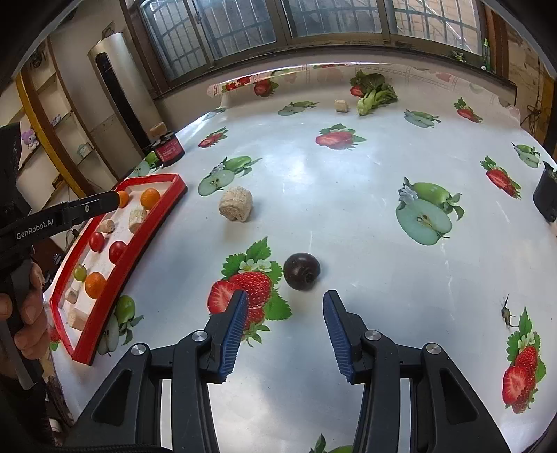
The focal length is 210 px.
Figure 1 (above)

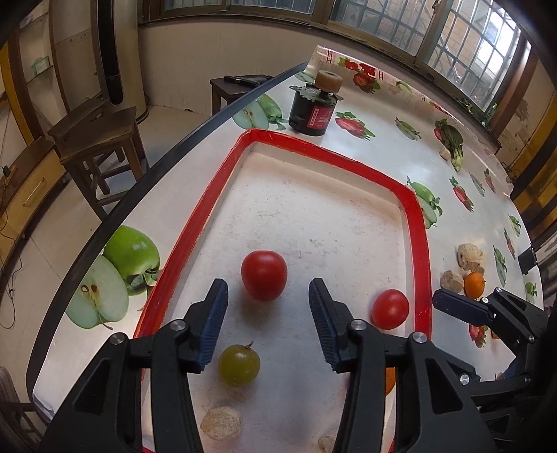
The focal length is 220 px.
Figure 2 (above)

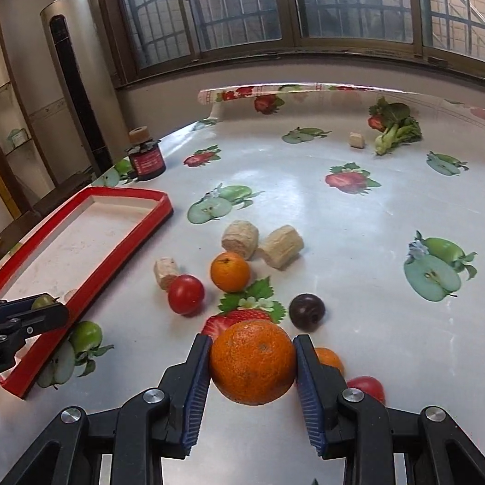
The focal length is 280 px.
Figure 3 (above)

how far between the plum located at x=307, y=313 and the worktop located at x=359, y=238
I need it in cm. approximately 11.8 cm
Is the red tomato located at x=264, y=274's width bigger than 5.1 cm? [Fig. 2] no
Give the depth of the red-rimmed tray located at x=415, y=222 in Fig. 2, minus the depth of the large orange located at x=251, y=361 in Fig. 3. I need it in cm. 9.1 cm
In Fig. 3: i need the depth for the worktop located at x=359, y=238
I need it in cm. approximately 27.2 cm
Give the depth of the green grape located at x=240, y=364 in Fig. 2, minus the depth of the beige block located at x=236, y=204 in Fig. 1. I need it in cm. -9.5 cm
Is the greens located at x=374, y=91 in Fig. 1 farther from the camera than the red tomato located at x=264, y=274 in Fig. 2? yes
